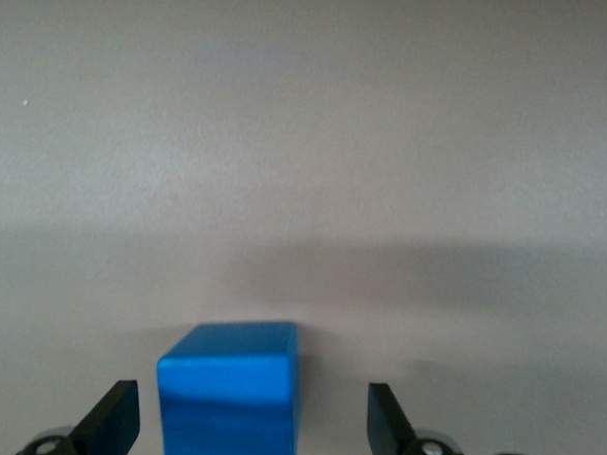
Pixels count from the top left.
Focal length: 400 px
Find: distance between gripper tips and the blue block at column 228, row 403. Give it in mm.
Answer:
approximately 25 mm
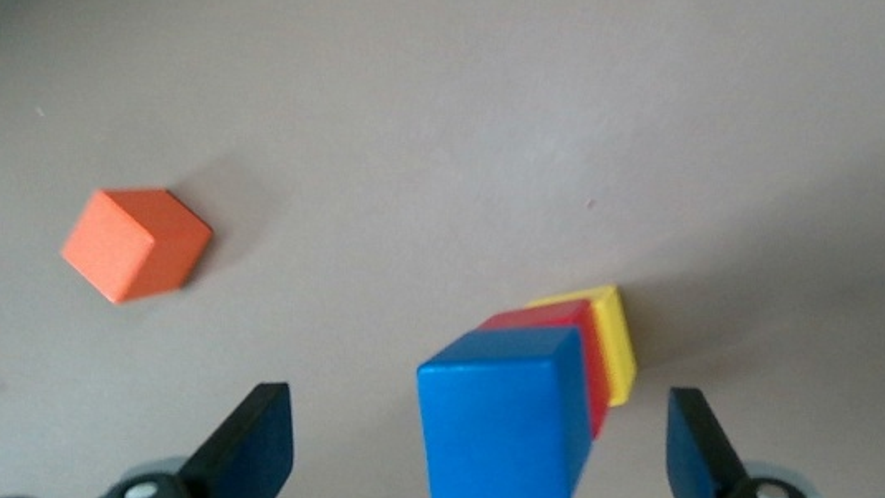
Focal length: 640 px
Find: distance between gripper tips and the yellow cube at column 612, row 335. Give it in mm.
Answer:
approximately 144 mm
